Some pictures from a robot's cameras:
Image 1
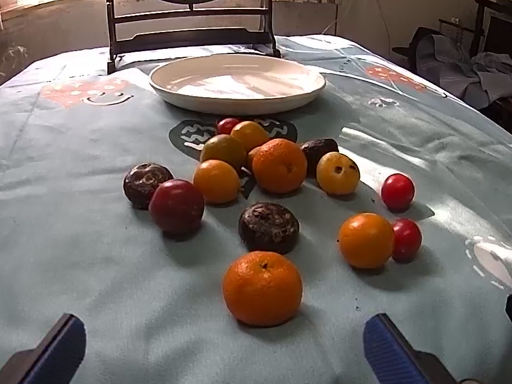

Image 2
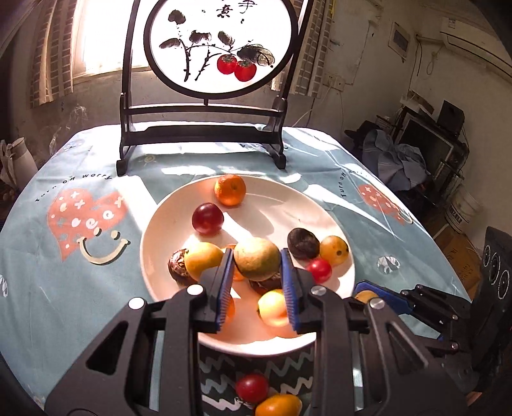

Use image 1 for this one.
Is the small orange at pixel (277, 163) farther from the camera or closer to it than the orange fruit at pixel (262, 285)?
farther

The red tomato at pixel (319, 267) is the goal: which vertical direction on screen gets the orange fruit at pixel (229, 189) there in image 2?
down

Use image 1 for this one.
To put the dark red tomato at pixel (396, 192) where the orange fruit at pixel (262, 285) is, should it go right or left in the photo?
left

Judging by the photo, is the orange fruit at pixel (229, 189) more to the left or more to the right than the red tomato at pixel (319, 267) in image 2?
left

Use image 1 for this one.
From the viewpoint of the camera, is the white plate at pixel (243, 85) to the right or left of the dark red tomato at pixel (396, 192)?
left

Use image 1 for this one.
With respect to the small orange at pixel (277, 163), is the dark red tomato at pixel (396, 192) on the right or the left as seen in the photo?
right

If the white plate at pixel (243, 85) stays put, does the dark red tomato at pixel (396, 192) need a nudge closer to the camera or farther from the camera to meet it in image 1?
farther

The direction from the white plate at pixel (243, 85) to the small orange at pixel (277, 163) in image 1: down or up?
down

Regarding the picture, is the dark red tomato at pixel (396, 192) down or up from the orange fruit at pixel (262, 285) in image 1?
up

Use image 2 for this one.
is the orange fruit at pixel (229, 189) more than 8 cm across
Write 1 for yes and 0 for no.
0

